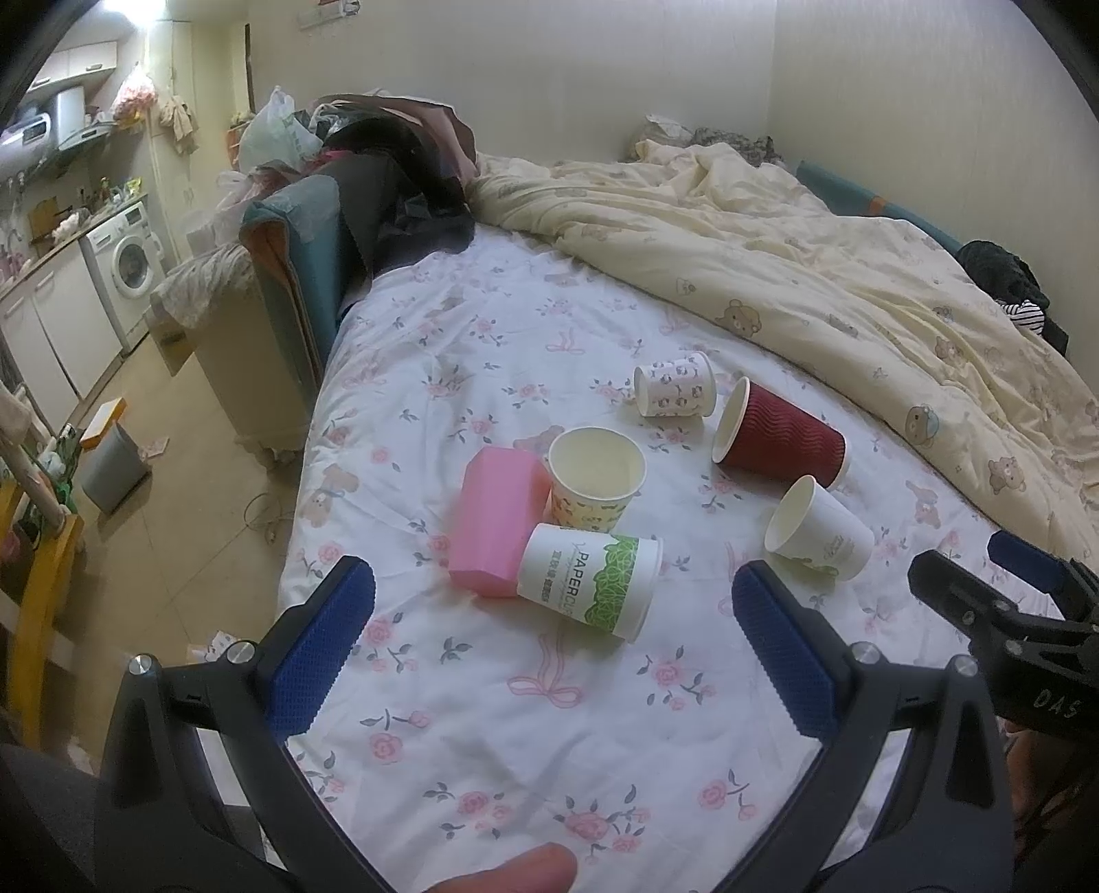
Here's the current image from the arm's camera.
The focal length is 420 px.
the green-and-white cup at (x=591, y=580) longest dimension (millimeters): 81
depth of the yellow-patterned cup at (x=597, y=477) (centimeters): 28.9
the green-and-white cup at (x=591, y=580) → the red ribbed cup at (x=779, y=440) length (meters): 0.221
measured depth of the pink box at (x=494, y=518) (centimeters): 27.5
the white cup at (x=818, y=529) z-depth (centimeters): 26.9
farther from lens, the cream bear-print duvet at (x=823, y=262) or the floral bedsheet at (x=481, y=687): cream bear-print duvet
